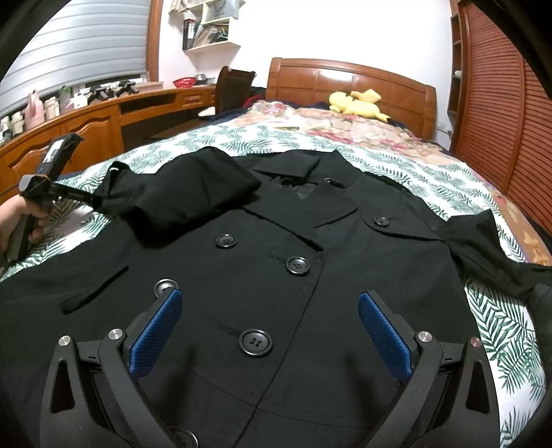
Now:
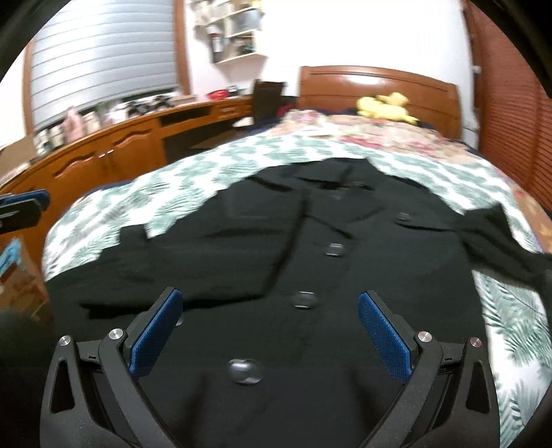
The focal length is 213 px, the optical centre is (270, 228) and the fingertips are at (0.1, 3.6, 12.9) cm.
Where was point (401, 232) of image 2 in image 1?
[381, 239]
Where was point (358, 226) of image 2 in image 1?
[329, 232]
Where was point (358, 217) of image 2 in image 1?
[330, 220]
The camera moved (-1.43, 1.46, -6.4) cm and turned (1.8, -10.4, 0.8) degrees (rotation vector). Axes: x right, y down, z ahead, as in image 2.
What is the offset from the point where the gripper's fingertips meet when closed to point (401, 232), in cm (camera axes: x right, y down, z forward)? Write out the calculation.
Match in image 1: (381, 239)
Lens distortion: too large to triangulate
Estimated depth ≈ 27.9 cm
Right of the camera ≈ 19.9 cm
Down from the camera ≈ 0.6 cm
From the fingertips = (right, down, depth) − fingertips = (19.9, 0.6, 27.9) − (0.1, 3.6, 12.9) = (19.8, -3.0, 15.0) cm
Is that point where the fingertips would close? no
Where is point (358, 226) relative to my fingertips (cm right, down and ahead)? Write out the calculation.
Match in image 1: (329, 232)
Lens distortion: too large to triangulate
Estimated depth ≈ 30.8 cm
Right of the camera ≈ 13.6 cm
Down from the camera ≈ -0.4 cm
From the fingertips = (right, down, depth) − fingertips = (13.6, -0.4, 30.8) − (0.1, 3.6, 12.9) = (13.5, -4.0, 17.9) cm
Is that point where the fingertips would close? no
